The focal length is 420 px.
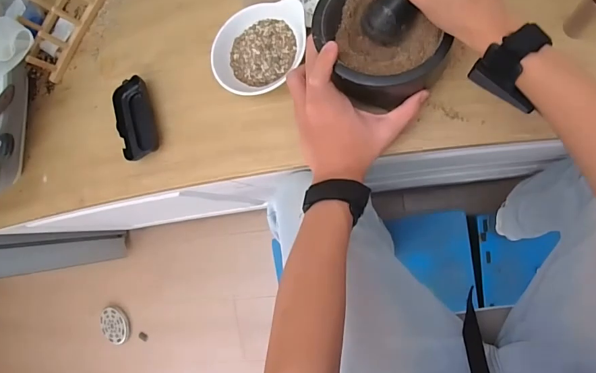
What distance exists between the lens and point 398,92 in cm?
39.5

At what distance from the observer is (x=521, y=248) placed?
2.891 ft

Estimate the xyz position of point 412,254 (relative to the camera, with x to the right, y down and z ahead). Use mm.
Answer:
(293, 175, 1033)

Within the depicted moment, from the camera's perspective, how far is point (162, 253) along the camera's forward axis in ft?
4.42

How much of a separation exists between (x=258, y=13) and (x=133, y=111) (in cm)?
21.2

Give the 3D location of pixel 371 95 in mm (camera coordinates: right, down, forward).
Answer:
(72, -93, 411)

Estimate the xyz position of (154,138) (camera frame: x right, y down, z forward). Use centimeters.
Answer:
(-18.7, -6.2, 50.9)

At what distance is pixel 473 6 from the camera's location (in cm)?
28.5

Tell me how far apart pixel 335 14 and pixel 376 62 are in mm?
69

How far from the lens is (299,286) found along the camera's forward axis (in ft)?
1.04

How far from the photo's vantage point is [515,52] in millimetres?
281

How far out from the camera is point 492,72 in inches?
12.66

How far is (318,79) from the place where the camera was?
0.37m

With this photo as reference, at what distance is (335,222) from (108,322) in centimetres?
137.6

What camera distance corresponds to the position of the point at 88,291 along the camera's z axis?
56.95 inches

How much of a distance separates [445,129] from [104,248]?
1.33 meters
